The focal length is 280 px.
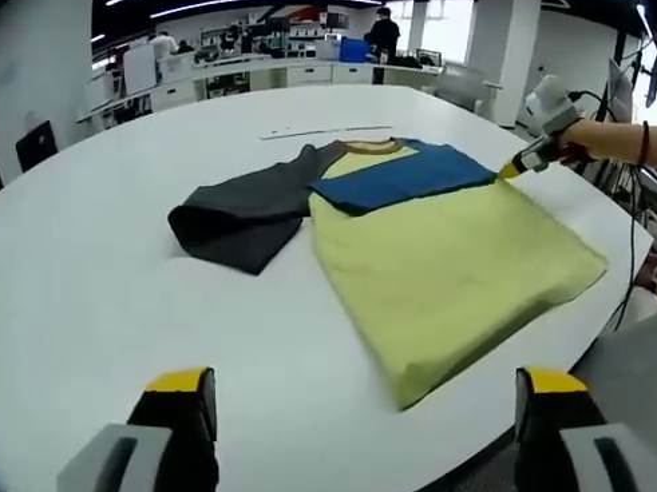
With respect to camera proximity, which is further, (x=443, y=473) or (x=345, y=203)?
(x=345, y=203)

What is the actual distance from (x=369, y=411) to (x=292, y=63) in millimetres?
2661

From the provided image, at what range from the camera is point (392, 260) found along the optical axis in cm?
26.9

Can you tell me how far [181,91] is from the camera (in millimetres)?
1753

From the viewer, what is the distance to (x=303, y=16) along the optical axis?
4.612 meters

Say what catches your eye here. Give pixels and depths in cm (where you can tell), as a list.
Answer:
- big round white table (82, 298)
- garment (443, 260): 26.8 cm
- dark grey sleeve (242, 213): 29.9 cm

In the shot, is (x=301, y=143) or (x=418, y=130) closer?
(x=301, y=143)

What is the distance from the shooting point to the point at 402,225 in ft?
1.012

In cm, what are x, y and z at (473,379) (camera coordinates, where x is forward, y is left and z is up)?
(17.4, -10.5, -10.0)

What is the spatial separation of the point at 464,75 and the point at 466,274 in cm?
305.9

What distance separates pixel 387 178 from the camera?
0.380 m

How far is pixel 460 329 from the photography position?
19.8 centimetres

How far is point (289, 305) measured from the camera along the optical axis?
23.2cm

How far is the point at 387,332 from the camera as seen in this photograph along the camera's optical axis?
0.207m

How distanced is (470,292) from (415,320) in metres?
0.065

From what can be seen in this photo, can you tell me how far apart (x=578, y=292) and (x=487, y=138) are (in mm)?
531

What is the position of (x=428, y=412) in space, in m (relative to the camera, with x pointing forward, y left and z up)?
(0.158, -0.065, -0.113)

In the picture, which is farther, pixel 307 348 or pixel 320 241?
pixel 320 241
